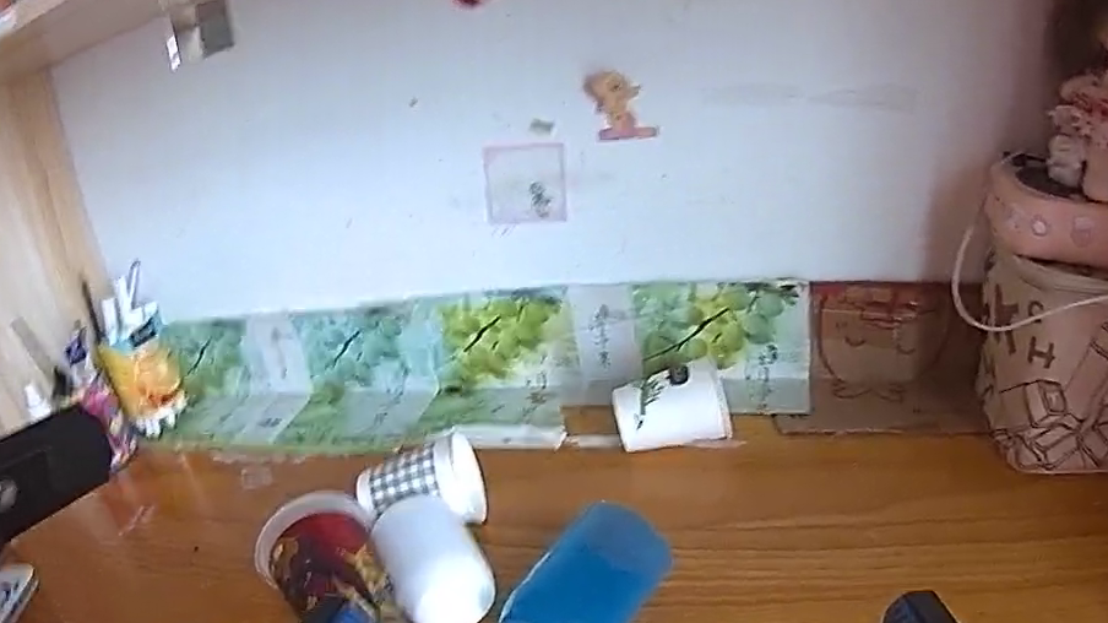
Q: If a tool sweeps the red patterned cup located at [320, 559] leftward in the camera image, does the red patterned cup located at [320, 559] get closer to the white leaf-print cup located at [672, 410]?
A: no
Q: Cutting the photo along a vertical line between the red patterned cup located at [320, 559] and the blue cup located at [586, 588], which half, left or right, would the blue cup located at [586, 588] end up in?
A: right
